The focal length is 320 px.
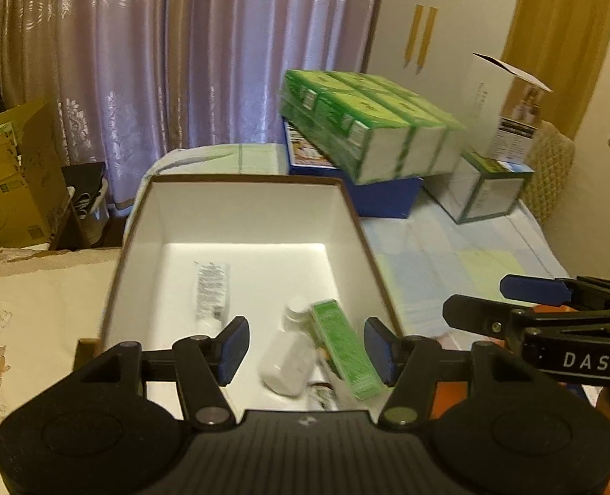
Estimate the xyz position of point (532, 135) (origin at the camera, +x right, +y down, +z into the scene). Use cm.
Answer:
(46.3, -22.6, 50.4)

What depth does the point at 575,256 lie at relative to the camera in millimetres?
845

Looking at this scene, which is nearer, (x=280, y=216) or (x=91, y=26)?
(x=280, y=216)

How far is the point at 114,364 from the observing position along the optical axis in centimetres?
7.9

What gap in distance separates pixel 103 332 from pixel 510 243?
68.2 cm

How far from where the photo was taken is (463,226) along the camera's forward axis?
57.5 centimetres

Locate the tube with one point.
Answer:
(210, 291)

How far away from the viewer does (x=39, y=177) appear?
2.334ft

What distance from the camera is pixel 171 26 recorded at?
96.8 cm

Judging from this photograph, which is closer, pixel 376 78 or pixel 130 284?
pixel 130 284

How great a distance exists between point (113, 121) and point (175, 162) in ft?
3.348

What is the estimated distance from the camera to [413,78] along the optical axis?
0.968m

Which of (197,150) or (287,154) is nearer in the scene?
(287,154)

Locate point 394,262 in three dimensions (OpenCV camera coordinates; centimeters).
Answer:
(13.6, 2.3, 47.8)

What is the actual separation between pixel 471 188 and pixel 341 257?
30.9cm

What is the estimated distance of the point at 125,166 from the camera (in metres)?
1.417

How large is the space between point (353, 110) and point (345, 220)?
0.538 feet

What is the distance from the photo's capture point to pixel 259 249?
45.6 centimetres

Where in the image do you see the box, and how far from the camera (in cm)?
(246,213), 42.0 cm
